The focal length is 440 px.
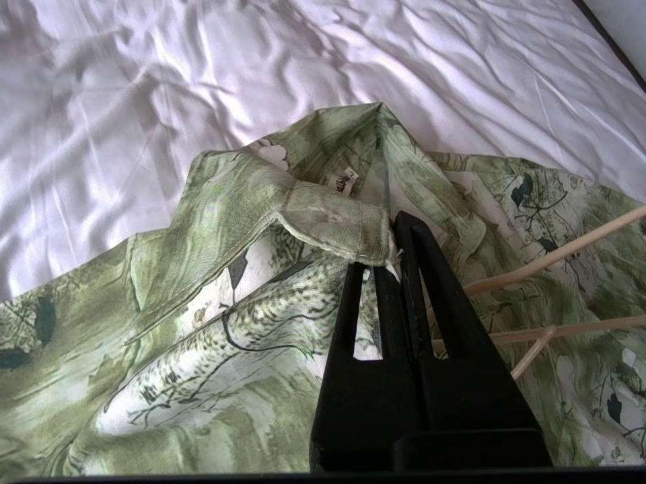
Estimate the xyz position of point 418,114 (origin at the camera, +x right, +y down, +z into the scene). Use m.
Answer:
(0.096, -0.129, 0.442)

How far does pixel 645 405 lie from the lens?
1.157ft

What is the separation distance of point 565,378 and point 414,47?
373 millimetres

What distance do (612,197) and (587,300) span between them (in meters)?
0.14

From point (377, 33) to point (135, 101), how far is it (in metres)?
0.27

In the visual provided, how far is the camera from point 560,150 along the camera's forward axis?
46.9cm

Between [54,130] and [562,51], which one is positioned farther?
[562,51]

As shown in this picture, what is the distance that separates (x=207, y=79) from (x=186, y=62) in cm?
2.6

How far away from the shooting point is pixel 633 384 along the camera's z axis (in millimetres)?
362

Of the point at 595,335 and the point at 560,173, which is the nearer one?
the point at 595,335

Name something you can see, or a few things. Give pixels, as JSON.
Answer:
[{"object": "shirt", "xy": [224, 214]}, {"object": "hanger", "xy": [593, 234]}]

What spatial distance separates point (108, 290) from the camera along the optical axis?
0.942ft

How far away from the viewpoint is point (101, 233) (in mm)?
323

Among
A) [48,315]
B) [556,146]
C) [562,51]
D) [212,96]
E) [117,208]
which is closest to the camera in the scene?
[48,315]

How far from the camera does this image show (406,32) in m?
0.49

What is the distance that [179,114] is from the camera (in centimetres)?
38.5

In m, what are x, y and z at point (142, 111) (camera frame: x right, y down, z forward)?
(-0.150, -0.109, 0.377)

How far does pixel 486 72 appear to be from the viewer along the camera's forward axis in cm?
49.2
